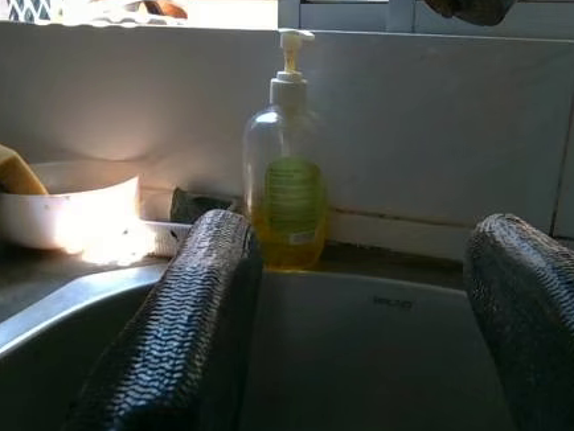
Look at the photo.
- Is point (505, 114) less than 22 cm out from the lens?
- No.
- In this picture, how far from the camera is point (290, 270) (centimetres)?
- 44.9 cm.
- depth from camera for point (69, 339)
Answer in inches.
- 14.4 in.
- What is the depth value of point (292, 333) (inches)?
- 17.8 in.
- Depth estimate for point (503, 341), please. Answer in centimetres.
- 8.5 cm.
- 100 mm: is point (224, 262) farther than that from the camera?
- No.
